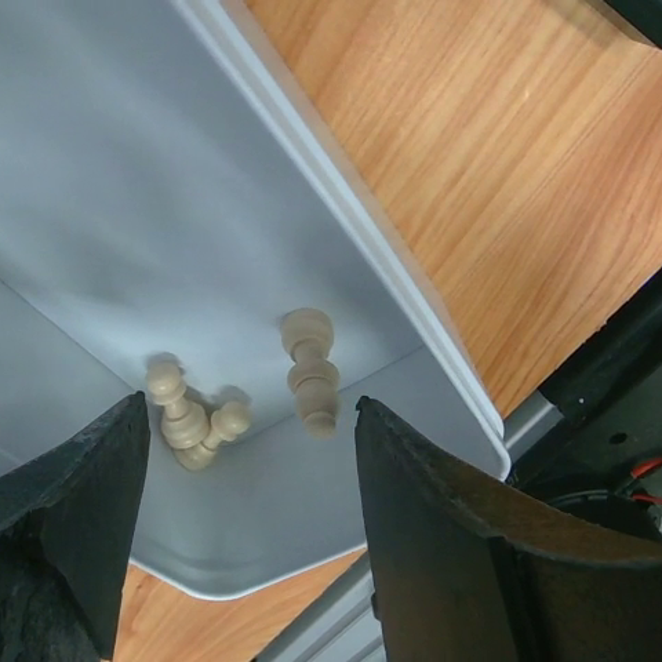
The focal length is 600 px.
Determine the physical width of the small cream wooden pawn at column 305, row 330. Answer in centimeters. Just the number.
1.4
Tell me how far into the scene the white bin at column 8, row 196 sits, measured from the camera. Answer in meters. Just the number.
0.157
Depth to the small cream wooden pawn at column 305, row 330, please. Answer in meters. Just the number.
0.179
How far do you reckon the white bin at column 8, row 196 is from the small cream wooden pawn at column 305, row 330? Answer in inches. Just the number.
3.6
